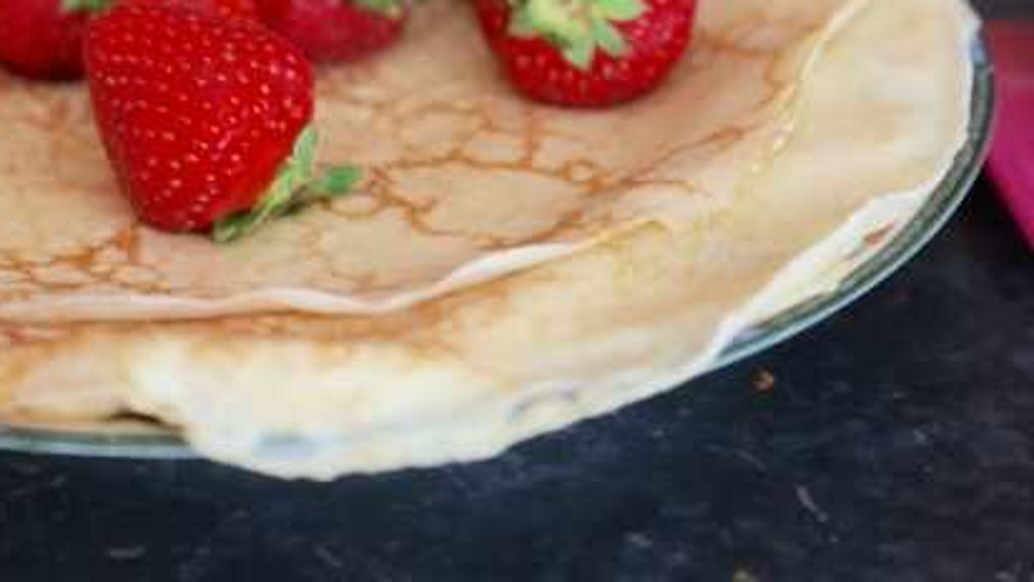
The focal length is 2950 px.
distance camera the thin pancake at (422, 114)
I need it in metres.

0.478

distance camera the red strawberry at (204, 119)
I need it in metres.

0.431

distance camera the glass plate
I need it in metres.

0.410

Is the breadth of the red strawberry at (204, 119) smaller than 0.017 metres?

no

